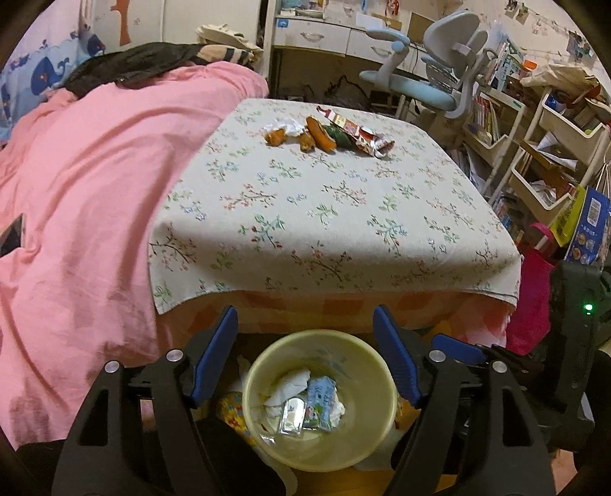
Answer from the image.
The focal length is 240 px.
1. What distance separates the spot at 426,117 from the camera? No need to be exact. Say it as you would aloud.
nine hundred ninety-six millimetres
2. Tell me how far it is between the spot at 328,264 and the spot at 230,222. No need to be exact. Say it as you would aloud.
one hundred four millimetres
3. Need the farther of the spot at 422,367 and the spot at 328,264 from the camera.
the spot at 328,264
